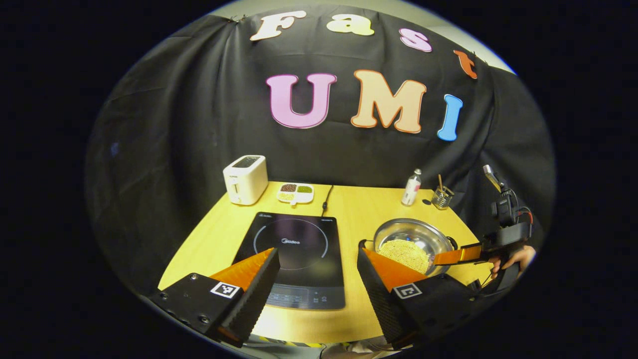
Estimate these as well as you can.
Tell me the distance from the camera to the small bottle at pixel (x=411, y=186).
1) 58 cm
2) 18 cm
3) 10 cm
4) 33 cm
-> 1
How much greater is the camera distance to the divided dish at pixel (x=295, y=192) than to the spot at (x=342, y=290)?
1) 28 cm
2) 43 cm
-> 2
Camera-wise, the pot at pixel (x=411, y=234) or the spot at (x=335, y=84), which is closer?
1) the pot at pixel (x=411, y=234)
2) the spot at (x=335, y=84)
-> 1
